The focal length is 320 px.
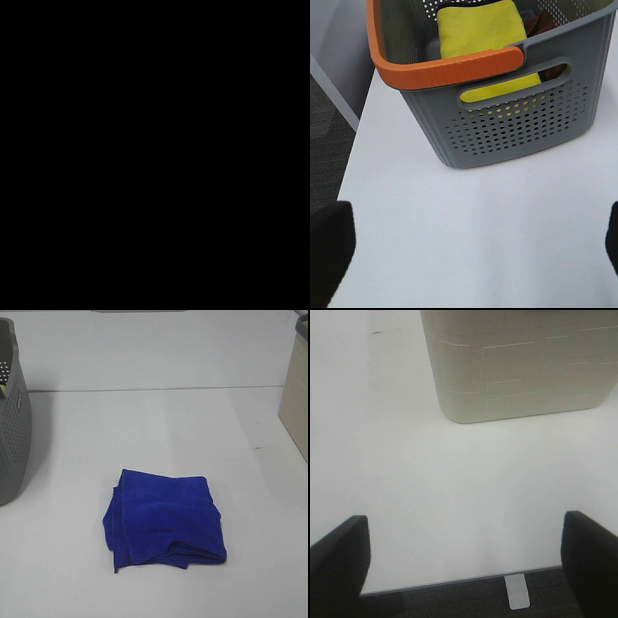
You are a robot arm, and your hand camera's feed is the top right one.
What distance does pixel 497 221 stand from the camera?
38.1cm

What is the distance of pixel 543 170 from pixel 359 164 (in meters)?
0.276

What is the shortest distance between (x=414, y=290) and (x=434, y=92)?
220 mm

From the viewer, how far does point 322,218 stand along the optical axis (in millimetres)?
104

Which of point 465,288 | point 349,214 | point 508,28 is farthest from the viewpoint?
point 508,28

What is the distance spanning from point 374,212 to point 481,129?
0.626 feet

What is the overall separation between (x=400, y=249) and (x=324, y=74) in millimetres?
346

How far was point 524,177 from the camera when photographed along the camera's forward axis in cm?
40.4

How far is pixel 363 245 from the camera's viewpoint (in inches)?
16.29

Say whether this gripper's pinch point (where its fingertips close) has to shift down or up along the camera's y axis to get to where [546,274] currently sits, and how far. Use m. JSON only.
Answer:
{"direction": "down", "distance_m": 0.099}

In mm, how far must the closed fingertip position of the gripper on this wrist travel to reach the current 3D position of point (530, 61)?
203

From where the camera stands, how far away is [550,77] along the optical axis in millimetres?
354

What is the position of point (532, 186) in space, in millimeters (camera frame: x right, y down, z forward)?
(86, 41, 394)

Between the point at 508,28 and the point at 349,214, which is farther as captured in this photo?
the point at 508,28

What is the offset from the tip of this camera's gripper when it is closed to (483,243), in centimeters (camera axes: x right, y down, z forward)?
(1.6, 7.7, 24.9)

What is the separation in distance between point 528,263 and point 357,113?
0.466 metres

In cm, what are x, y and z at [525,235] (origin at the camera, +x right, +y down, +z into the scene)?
(7.1, 9.3, 36.2)

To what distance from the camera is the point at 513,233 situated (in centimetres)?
36.8

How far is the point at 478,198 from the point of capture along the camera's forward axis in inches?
15.94

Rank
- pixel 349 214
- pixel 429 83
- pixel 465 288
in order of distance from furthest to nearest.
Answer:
pixel 465 288
pixel 429 83
pixel 349 214

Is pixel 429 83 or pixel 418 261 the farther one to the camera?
pixel 418 261

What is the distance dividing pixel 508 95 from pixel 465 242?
0.180 meters

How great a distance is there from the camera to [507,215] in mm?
381

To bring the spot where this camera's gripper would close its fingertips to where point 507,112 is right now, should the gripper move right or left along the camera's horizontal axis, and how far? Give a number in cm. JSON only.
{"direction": "right", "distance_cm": 4.0}

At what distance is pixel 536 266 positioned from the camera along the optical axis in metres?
0.341

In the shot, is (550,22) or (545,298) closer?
(545,298)

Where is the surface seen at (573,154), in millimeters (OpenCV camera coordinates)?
(141, 0, 401)
